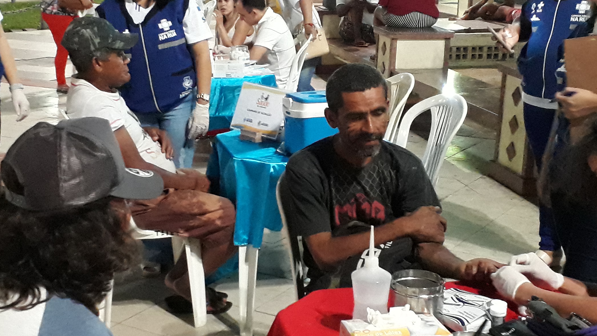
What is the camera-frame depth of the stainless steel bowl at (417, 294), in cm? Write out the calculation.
Edges: (391, 289), (444, 289)
Physical size across the line of sight ≈ 14.4 cm
Apparent size = 444 − 391 = 53 px
Focal length ≈ 860 px
Depth = focal length × physical size / apparent size = 860 × 14.4 / 53 = 233.7 cm
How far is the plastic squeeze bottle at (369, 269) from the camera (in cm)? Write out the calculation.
Edges: (373, 226), (375, 310)
Physical size across the line of sight ≈ 22.1 cm
Apparent size = √((375 − 373)² + (310 − 226)²) = 84 px
Depth = focal length × physical size / apparent size = 860 × 22.1 / 84 = 226.3 cm
